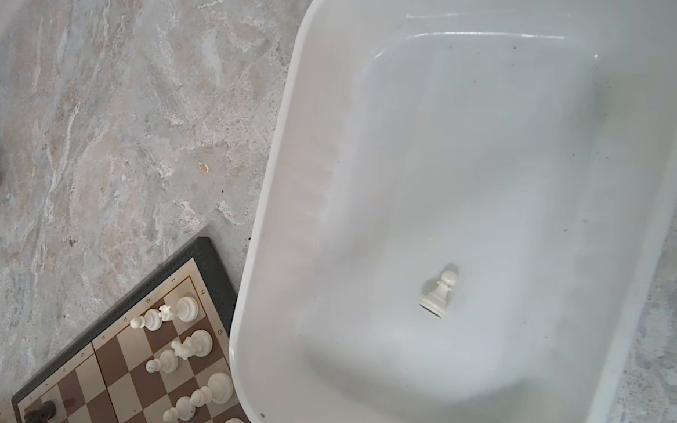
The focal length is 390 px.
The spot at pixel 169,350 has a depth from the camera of 279mm.
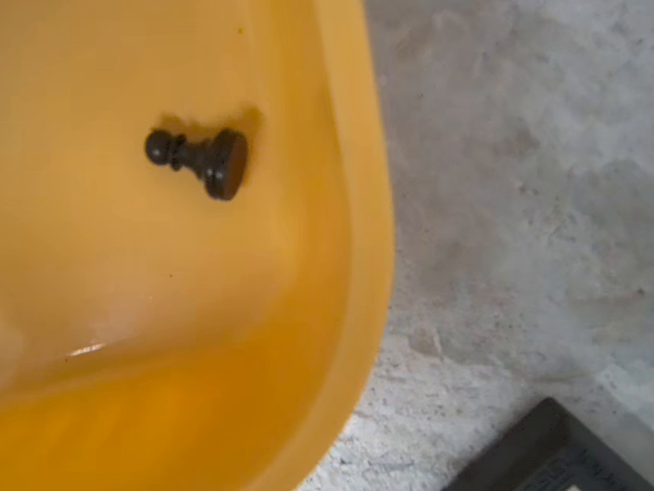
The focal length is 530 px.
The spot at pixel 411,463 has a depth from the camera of 147mm.
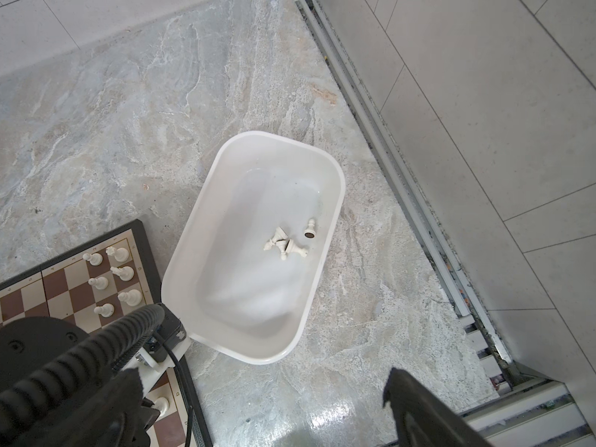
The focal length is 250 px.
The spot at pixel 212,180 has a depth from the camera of 308mm.
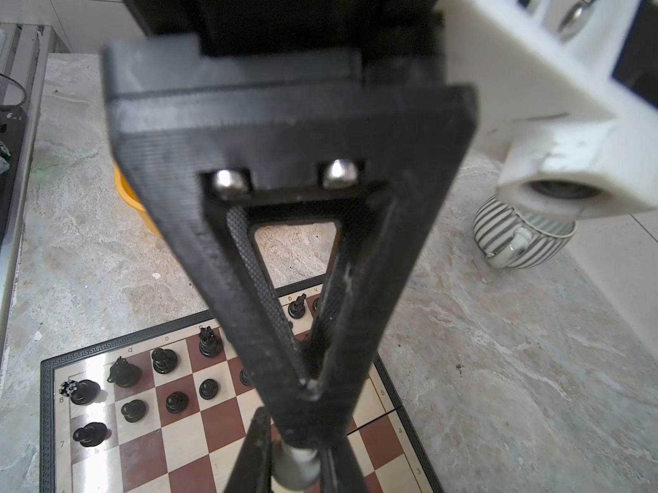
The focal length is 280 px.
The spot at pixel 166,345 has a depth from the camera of 235mm.
